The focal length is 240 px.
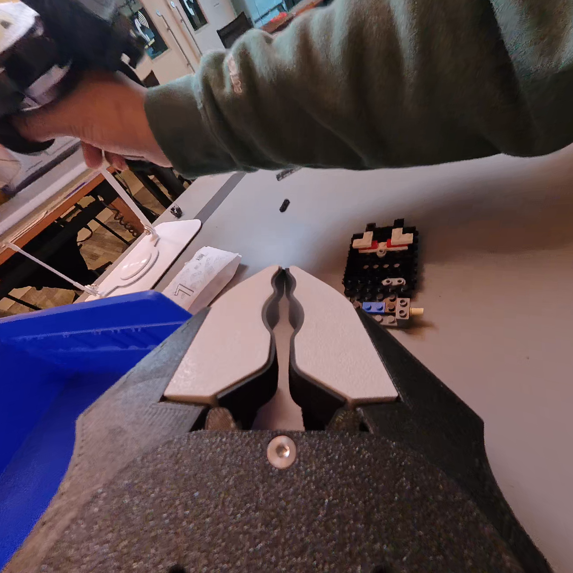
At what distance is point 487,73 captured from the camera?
0.420 feet

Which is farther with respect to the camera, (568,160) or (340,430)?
(568,160)

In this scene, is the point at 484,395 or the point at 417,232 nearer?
the point at 484,395

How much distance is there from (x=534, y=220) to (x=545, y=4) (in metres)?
0.118

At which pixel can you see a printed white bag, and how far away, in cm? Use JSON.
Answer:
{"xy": [204, 279], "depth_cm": 29.1}

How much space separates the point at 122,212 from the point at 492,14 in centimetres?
160.3

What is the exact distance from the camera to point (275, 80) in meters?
0.154

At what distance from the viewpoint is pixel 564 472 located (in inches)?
4.00

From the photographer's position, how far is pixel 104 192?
1344 millimetres

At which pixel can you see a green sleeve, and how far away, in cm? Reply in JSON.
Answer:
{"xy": [341, 93], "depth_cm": 14.6}

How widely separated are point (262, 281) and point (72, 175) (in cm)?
32.4

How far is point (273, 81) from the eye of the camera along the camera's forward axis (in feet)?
0.507

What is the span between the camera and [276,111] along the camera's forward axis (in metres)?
0.163

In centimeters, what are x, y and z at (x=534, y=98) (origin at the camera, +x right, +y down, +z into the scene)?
(13.2, -10.1, 12.9)

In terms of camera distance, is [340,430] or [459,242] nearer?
[340,430]

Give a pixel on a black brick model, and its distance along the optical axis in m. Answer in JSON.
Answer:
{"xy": [384, 272], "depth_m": 0.195}

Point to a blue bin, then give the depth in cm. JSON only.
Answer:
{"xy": [62, 356], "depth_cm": 25.7}

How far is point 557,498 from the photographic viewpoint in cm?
9.9

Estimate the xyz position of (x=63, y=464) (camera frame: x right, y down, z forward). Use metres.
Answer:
(-0.203, 0.162, 0.218)

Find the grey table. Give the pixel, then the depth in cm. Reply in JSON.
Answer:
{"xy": [480, 387], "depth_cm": 13.0}

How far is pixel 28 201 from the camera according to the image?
0.847 ft

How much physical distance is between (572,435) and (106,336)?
0.285 m
